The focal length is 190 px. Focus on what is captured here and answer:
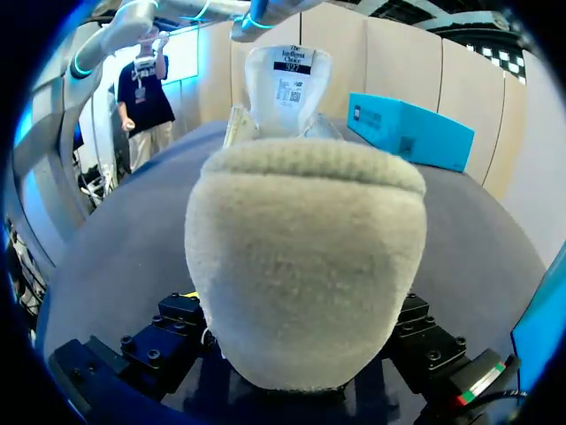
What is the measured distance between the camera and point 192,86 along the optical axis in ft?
4.563

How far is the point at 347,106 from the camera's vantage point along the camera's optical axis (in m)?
1.506

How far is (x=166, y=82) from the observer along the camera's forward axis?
1.216 meters

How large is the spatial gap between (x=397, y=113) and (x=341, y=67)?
1.476 metres

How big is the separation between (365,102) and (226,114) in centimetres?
172.3

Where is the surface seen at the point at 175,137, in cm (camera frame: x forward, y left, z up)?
(173.6, 142.3, 95.4)

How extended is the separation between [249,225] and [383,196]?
0.109 ft

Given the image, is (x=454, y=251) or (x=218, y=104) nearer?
(x=454, y=251)

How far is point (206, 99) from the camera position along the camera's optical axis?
60.29 inches

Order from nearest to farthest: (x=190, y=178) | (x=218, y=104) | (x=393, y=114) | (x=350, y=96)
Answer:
(x=190, y=178) → (x=393, y=114) → (x=350, y=96) → (x=218, y=104)

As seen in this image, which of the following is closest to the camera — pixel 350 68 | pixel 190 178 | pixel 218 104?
pixel 190 178

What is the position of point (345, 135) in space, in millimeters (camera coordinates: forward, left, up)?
(525, -156, 258)

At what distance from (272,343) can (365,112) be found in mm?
584

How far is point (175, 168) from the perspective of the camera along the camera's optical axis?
328 millimetres

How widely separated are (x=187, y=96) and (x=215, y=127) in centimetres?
149.9

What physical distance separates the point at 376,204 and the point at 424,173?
1.313 feet

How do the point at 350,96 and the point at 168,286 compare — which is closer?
the point at 168,286

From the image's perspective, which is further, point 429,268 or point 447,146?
point 447,146

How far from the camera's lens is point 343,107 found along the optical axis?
4.939ft

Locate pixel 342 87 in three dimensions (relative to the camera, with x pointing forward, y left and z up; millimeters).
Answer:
(1369, -438, 1202)

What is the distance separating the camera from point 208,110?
63.50 inches

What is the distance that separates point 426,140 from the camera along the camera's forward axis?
0.332 metres

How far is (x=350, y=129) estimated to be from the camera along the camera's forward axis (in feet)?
1.946
